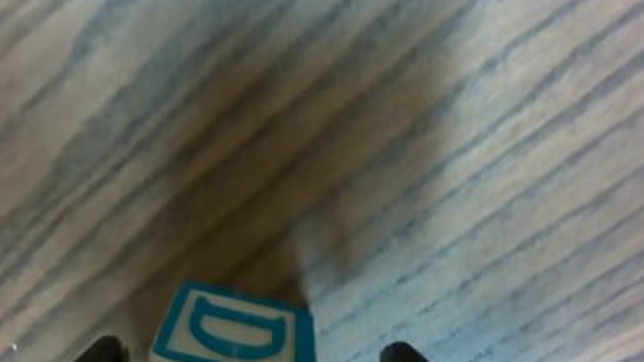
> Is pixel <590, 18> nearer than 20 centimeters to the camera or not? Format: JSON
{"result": true}
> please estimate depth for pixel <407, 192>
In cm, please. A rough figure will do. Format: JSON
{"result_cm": 11}
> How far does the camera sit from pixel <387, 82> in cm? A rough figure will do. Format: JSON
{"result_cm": 11}
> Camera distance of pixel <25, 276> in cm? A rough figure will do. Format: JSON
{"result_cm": 11}
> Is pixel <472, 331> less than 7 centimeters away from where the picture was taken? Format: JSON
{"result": false}
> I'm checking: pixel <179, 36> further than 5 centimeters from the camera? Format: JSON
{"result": true}
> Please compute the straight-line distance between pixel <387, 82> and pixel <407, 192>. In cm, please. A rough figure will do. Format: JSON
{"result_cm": 2}
